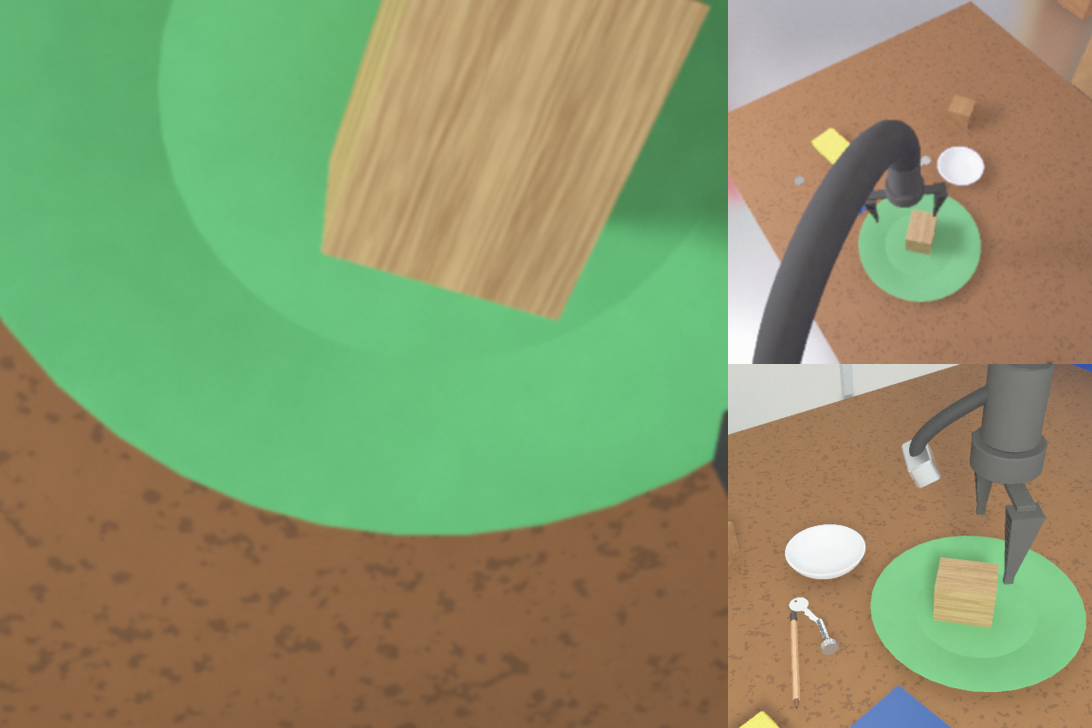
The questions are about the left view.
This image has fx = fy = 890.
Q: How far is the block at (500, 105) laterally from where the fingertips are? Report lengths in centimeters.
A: right 3.2 cm
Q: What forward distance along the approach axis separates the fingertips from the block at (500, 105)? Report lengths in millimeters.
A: approximately 74 mm
